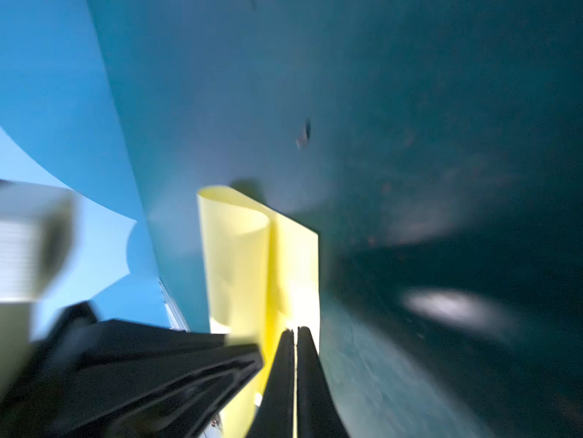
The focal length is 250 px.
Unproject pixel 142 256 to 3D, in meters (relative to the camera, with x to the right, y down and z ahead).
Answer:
(-0.377, 0.085, 0.621)

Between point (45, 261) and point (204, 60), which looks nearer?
point (45, 261)

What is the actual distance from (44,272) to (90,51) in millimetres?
581

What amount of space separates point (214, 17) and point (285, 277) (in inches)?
5.05

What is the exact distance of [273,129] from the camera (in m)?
0.106

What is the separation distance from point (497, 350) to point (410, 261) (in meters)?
0.027

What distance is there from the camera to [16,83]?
1.373 ft

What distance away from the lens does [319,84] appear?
0.081 meters

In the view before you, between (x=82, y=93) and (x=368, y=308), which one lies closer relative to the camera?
(x=368, y=308)

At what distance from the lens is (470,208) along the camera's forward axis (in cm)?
5.9

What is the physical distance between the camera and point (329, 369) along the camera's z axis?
0.412 ft

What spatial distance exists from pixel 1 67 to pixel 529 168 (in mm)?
696

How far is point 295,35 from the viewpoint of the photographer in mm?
82

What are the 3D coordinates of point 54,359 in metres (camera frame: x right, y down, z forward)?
(-0.094, 0.052, 0.099)

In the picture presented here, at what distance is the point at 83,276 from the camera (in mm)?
565

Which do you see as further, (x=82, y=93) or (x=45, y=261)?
(x=82, y=93)

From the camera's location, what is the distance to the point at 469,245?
0.061 meters

